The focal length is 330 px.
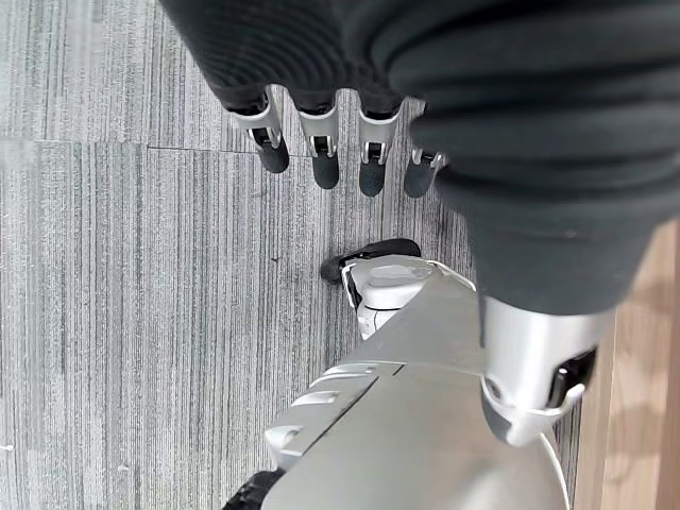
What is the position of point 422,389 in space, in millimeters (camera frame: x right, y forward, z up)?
(32, 142, -51)

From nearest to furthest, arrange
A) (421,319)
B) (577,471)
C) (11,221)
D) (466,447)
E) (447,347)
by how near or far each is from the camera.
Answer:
1. (466,447)
2. (447,347)
3. (421,319)
4. (11,221)
5. (577,471)

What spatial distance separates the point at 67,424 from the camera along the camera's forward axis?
580 millimetres

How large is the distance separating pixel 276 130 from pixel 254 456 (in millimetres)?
613

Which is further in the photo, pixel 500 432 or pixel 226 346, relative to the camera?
pixel 226 346

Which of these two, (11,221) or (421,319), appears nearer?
(421,319)

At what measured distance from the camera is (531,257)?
0.061 m

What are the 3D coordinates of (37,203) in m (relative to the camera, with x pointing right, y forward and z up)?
(-0.532, 0.568, 0.117)

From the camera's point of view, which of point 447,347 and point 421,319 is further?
point 421,319

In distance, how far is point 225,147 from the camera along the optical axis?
1.928 feet

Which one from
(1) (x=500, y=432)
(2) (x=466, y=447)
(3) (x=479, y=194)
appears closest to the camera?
(3) (x=479, y=194)

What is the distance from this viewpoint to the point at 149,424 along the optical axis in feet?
1.931

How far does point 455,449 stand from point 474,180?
0.302ft

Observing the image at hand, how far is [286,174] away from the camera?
59.5cm

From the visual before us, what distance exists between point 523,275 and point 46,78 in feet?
2.673

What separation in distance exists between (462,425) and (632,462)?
719 millimetres

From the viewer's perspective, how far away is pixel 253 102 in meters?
0.125

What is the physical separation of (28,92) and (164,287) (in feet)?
1.323

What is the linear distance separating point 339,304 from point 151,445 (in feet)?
1.372

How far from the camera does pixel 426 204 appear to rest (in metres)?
0.611

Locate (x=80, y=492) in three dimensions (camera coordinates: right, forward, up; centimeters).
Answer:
(-47.5, 58.2, -39.3)

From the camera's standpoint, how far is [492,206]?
0.199 ft

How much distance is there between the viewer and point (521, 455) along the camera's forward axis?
0.115 meters
